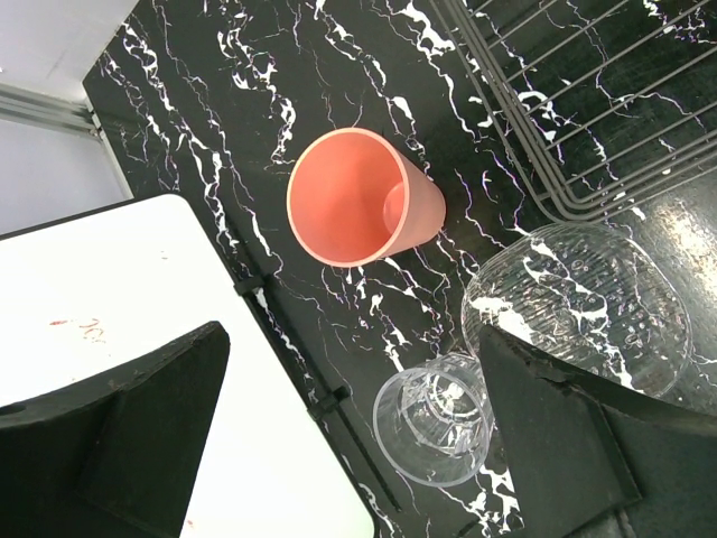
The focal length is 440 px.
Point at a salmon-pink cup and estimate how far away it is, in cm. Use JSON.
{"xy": [362, 206], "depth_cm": 37.4}
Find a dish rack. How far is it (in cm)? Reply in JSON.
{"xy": [598, 100], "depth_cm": 31.8}
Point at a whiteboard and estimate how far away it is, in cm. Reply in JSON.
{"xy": [105, 286], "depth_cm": 40.7}
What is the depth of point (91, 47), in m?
0.56
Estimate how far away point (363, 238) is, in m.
0.35
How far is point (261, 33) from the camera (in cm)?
45.3
